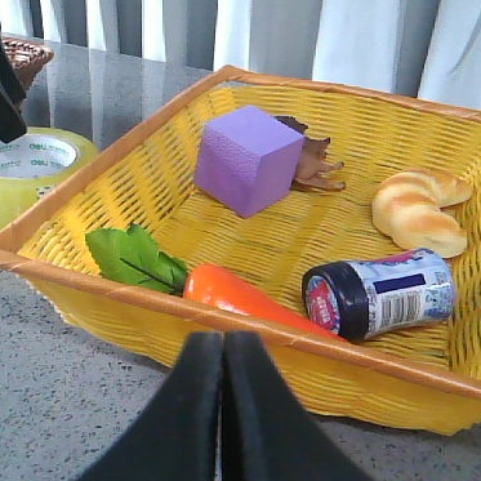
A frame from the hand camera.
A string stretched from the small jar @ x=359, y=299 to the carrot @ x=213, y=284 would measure 8.4 cm.
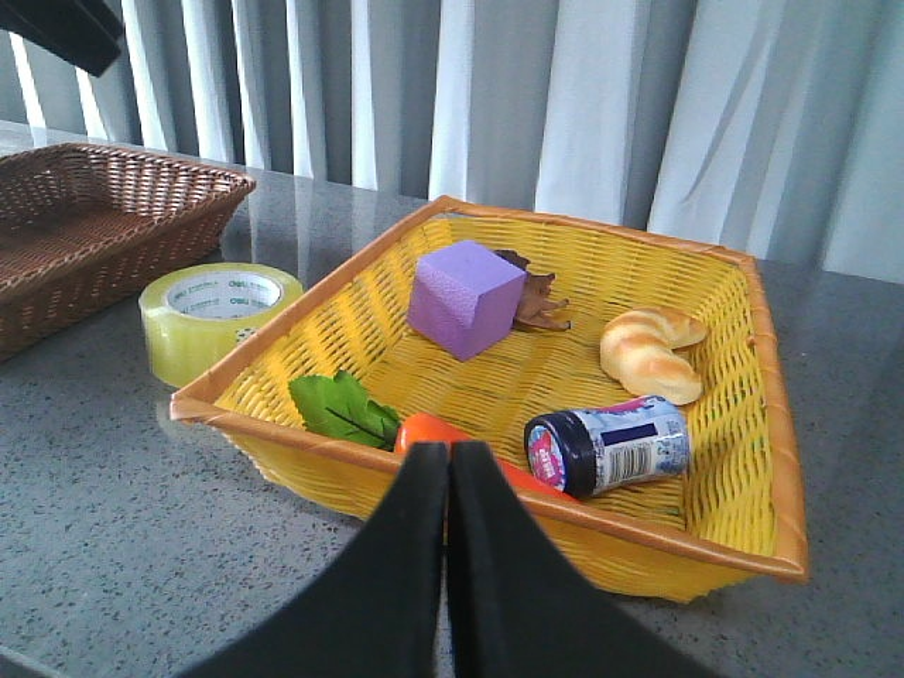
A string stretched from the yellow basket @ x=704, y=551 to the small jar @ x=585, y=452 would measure 9.8 cm.
